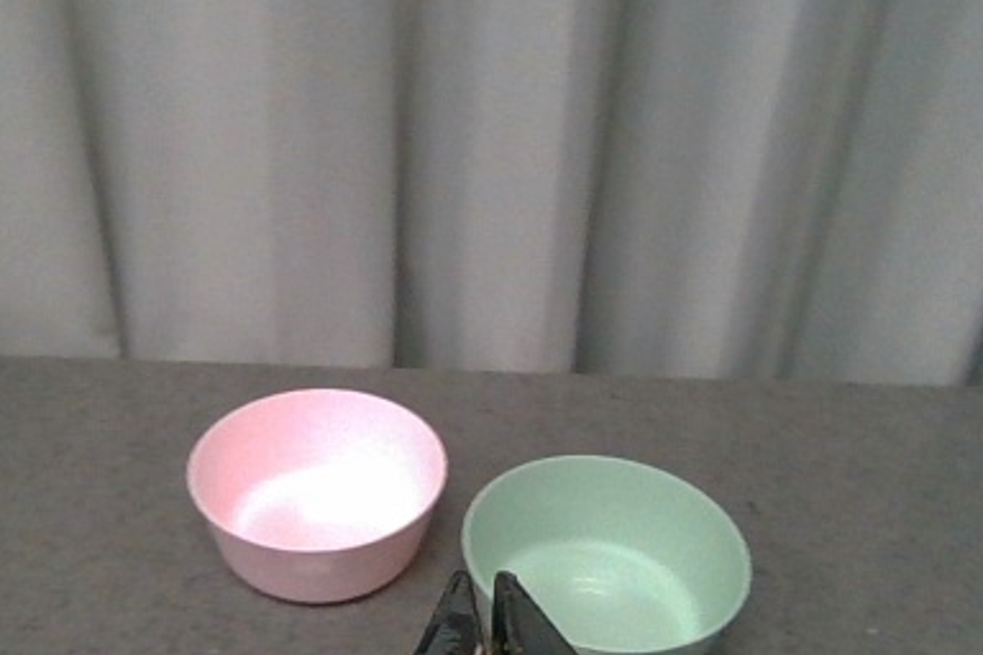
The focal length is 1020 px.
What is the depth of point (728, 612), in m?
0.409
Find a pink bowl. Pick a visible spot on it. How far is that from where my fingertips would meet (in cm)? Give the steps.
Where the fingertips would meet: pixel (452, 599), depth ~ 10.0 cm
Pink bowl: pixel (316, 484), depth ~ 52.9 cm
Forward = object depth - fingertip depth = 52.9 - 10.0 = 42.9 cm
Right of the fingertips ~ -3.7 cm
Down from the fingertips ~ 3.7 cm
Straight-line distance = sqrt(forward**2 + right**2 + down**2) = sqrt(42.9**2 + (-3.7)**2 + 3.7**2) = 43.2 cm
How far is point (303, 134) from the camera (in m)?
0.548
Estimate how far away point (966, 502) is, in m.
0.527
